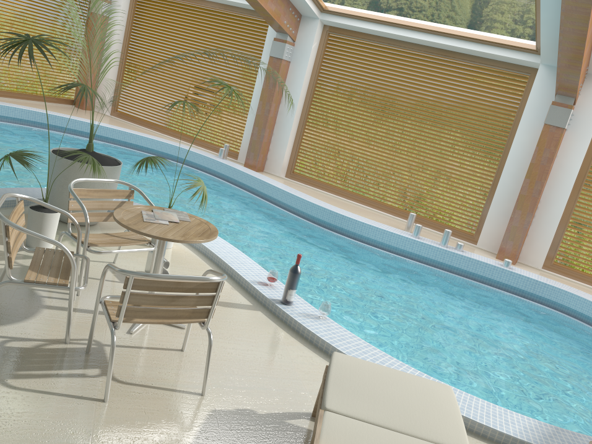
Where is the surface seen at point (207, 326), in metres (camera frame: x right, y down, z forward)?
(-0.51, 0.60, 3.14)

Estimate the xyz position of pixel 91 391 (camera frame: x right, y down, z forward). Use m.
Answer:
(-1.08, 0.90, 2.93)

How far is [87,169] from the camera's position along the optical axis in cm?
505

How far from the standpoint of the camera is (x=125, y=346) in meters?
3.44

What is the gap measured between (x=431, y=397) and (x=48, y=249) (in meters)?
2.58

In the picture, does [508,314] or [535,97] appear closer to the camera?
[508,314]

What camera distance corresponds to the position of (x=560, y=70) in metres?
7.28

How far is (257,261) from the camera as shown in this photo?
6.47m

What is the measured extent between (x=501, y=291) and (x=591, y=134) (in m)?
2.77

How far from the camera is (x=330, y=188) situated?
10.6m

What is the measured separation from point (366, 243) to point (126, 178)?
3909mm

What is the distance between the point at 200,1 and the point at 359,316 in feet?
28.5

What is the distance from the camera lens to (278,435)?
117 inches

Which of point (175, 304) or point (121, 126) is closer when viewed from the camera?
point (175, 304)

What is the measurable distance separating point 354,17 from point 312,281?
5.61m

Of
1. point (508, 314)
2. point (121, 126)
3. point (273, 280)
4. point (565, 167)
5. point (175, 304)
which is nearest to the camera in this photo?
point (175, 304)

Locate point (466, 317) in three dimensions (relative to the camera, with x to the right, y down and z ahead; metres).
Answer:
(1.99, 1.12, 6.42)

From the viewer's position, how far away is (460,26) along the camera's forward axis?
16745mm

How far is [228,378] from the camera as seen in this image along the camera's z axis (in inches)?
134

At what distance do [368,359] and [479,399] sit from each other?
2.63 feet

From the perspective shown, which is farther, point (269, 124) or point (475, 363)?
point (269, 124)

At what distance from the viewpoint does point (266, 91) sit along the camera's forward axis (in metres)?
10.5

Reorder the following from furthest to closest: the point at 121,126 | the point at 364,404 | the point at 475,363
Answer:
the point at 121,126 > the point at 475,363 > the point at 364,404
